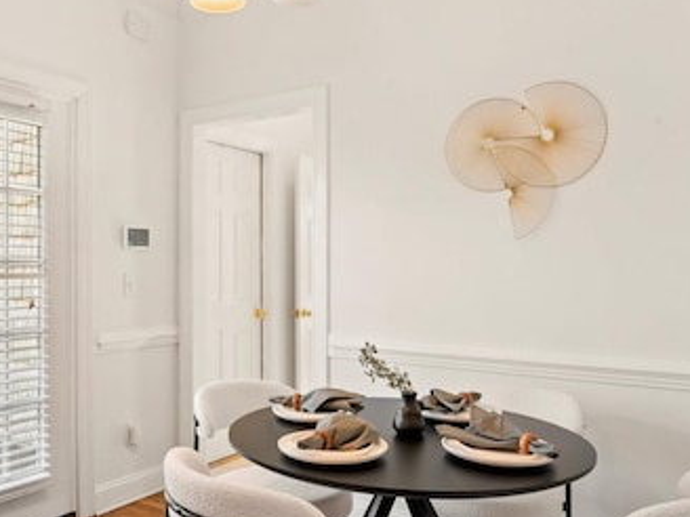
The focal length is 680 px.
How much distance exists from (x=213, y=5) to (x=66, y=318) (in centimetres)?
180

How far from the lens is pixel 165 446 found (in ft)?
12.5

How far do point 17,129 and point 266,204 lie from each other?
2.09m

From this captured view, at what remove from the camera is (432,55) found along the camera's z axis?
10.5 feet

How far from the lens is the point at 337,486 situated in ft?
5.30

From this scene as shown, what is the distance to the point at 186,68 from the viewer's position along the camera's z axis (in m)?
3.94

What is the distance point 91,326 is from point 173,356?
26.7 inches

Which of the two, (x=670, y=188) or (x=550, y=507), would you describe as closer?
(x=550, y=507)

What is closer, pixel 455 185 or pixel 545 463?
pixel 545 463

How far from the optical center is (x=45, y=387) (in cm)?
306

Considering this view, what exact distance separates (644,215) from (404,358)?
1.14 metres

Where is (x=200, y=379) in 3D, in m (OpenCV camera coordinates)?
(-0.89, 0.75, 4.07)

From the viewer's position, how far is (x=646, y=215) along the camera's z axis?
9.11ft

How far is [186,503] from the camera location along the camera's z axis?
1.45 m

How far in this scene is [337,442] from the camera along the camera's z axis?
5.83ft

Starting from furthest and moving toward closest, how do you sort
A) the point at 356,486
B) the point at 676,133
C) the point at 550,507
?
the point at 676,133 → the point at 550,507 → the point at 356,486

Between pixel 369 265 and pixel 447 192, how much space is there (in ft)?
1.65

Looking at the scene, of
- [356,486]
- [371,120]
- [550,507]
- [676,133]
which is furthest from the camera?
[371,120]

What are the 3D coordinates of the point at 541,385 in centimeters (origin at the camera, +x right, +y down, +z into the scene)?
(80, 54, 293)

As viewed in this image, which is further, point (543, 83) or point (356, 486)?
point (543, 83)

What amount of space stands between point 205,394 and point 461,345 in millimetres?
1185

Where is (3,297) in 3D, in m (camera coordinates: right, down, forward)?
(-1.53, 0.17, 2.88)

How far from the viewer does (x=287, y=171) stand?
505cm
